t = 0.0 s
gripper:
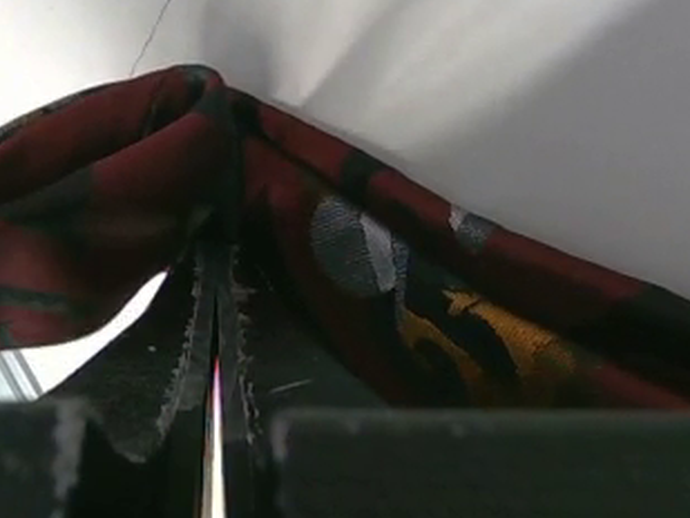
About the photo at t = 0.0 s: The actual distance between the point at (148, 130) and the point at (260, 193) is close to 2.5 cm.
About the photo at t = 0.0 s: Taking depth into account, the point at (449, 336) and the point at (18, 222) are 7.5 cm apart.
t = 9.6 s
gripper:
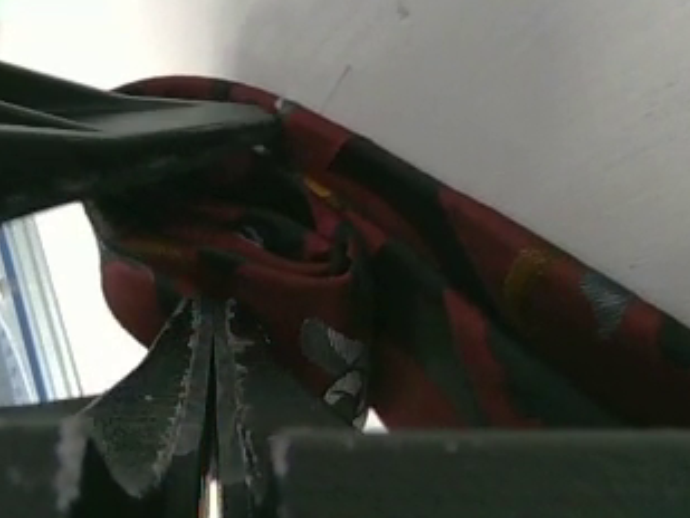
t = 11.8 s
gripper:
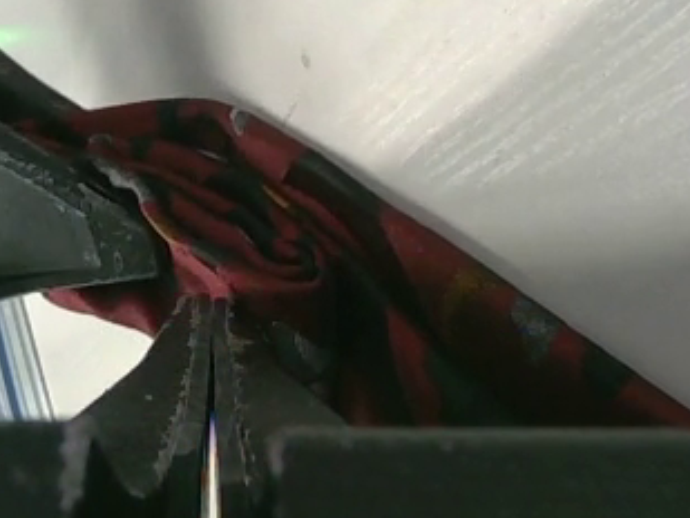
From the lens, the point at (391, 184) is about 15.1 cm away.
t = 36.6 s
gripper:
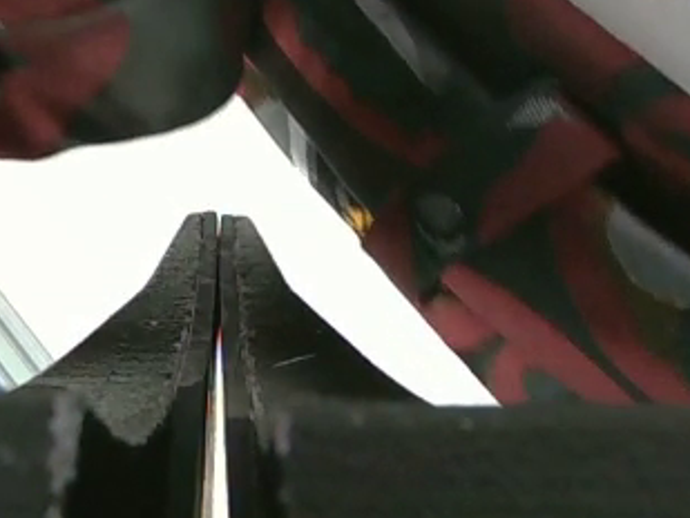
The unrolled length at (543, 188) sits 13.1 cm from the camera.
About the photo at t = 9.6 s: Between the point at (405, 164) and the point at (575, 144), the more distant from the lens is the point at (405, 164).
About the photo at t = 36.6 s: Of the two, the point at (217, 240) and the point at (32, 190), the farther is the point at (32, 190).
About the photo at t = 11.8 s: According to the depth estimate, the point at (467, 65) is 13.1 cm from the camera.
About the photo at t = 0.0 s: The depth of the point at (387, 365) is 13.2 cm.
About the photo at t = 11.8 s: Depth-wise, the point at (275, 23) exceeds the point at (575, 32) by 5.3 cm.
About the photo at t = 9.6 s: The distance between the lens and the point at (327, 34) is 16.6 cm.
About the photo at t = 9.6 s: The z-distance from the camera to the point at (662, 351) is 11.3 cm.
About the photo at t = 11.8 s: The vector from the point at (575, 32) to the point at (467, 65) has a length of 2.1 cm.
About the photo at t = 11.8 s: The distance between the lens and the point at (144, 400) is 8.4 cm.
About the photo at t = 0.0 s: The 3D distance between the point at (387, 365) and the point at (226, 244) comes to 3.7 cm.
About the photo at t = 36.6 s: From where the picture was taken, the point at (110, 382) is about 8.2 cm away.
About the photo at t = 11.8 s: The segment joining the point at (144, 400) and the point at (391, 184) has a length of 7.8 cm.
